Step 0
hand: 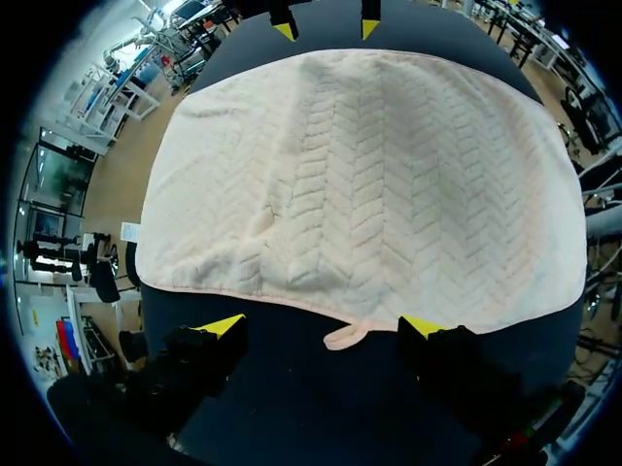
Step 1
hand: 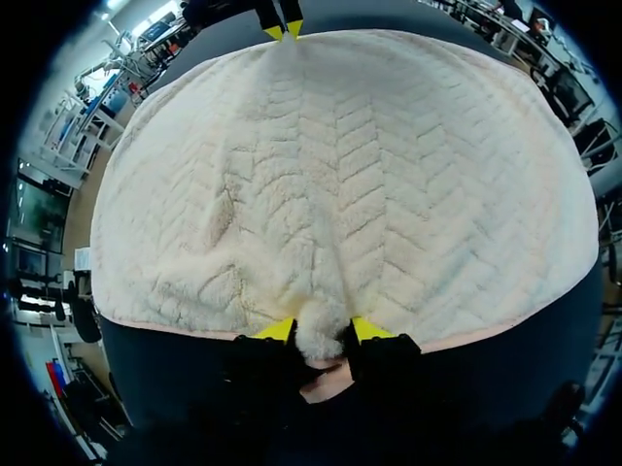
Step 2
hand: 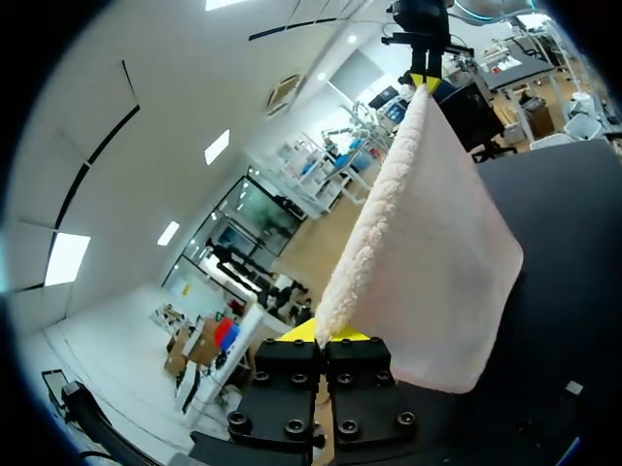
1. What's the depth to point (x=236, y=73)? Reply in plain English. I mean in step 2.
The camera sees point (x=236, y=73) at a depth of 158.3 centimeters.
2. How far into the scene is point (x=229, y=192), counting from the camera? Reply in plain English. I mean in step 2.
The photo places point (x=229, y=192) at a depth of 444.0 centimeters.
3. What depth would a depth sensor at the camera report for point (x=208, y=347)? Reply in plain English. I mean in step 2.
The range from the camera to point (x=208, y=347) is 204.7 centimeters.
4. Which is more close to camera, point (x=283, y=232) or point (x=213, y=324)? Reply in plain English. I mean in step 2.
Point (x=283, y=232) and point (x=213, y=324) differ in depth, and the closer of them is point (x=213, y=324).
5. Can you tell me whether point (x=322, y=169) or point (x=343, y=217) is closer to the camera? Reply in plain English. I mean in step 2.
Looking at point (x=322, y=169) and point (x=343, y=217), what sits nearer the lens is point (x=343, y=217).
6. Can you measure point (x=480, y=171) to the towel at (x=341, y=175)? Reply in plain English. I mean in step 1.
The 3D distance between point (x=480, y=171) and the towel at (x=341, y=175) comes to 9.9 centimeters.
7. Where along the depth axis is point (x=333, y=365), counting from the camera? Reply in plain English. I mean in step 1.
Point (x=333, y=365) appears at a camera distance of 9.5 centimeters.
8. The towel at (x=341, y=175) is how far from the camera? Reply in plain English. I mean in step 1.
The towel at (x=341, y=175) is at a depth of 11.1 centimeters.
